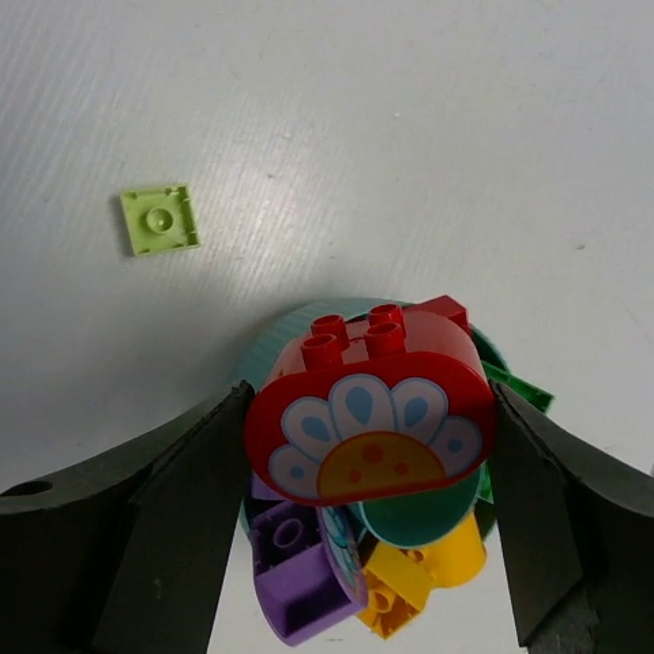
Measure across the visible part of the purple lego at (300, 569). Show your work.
Physical span ≈ 4.3 cm
Endpoints: (255, 582), (358, 555)
Span in the image = √((358 − 255)² + (582 − 555)²) = 106 px
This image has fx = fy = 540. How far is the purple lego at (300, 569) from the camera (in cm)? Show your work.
Distance from the camera = focal length × physical span ÷ span in the image = 540 × 4.3 ÷ 106 = 21.9 cm
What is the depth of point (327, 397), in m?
0.127
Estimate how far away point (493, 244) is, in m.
0.374
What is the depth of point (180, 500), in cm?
9.4
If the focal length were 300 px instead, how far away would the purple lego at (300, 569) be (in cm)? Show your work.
Distance from the camera = focal length × physical span ÷ span in the image = 300 × 4.3 ÷ 106 = 12.2 cm
